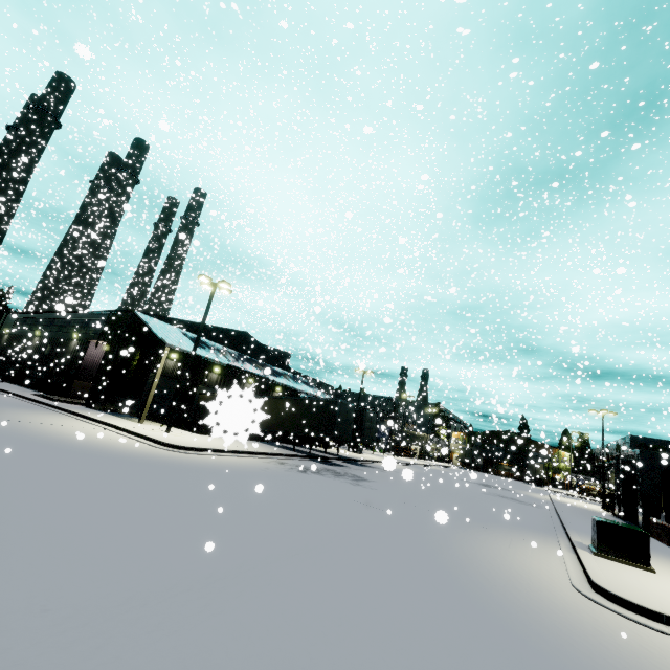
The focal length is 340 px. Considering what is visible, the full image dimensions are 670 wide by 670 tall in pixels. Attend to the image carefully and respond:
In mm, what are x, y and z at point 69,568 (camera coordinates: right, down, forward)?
(-3509, 3094, 4430)

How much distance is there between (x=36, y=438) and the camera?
1206 centimetres

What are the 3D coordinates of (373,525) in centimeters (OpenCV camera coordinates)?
(113, 563, 992)

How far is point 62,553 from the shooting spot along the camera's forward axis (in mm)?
4781

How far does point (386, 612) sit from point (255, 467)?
11923 millimetres

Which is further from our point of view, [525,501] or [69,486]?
[525,501]

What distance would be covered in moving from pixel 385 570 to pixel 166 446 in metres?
12.7

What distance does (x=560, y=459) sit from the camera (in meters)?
71.7

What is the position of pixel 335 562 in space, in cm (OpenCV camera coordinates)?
(1, 444, 653)

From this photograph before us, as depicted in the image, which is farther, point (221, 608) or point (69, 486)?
point (69, 486)

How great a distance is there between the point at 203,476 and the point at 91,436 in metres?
7.21

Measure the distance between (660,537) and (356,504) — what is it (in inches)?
709

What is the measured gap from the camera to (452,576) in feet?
23.3

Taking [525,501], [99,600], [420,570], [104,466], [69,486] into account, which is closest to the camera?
[99,600]

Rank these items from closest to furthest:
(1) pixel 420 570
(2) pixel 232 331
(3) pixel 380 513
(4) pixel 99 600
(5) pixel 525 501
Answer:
(4) pixel 99 600 → (1) pixel 420 570 → (3) pixel 380 513 → (5) pixel 525 501 → (2) pixel 232 331

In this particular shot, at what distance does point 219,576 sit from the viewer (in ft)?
16.6

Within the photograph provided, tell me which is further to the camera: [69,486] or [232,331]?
[232,331]

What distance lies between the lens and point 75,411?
806 inches

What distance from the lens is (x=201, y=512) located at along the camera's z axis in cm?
779

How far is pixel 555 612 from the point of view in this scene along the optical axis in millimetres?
6320

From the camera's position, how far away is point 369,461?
32969 millimetres

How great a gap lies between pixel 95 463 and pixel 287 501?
6004 millimetres

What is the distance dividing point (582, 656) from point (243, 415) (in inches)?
291
